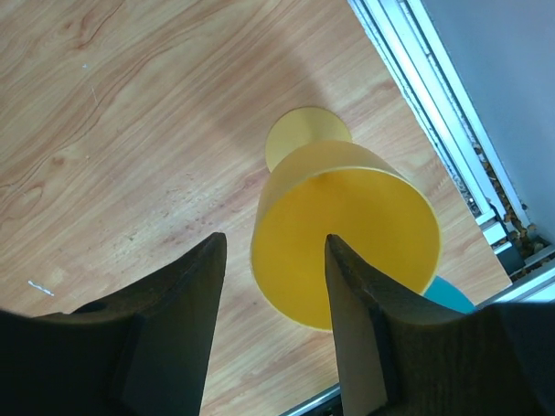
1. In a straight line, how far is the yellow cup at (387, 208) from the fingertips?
Distance is 7 cm.
